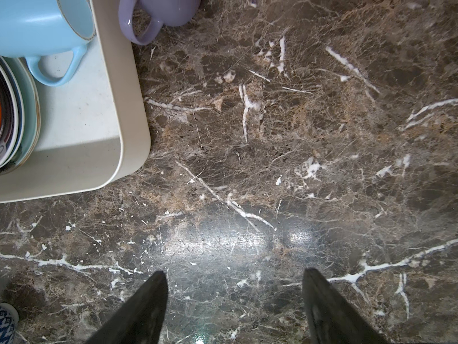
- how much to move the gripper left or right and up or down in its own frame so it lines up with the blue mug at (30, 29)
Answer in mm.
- It's 223 mm left and 122 mm up in the gripper's frame.
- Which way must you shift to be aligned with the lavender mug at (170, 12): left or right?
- That's left.
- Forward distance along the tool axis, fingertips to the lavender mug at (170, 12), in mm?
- Approx. 210 mm.
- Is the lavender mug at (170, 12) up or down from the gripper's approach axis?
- Go up.
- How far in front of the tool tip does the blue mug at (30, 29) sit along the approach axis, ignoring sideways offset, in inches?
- Around 7.7 in to go.
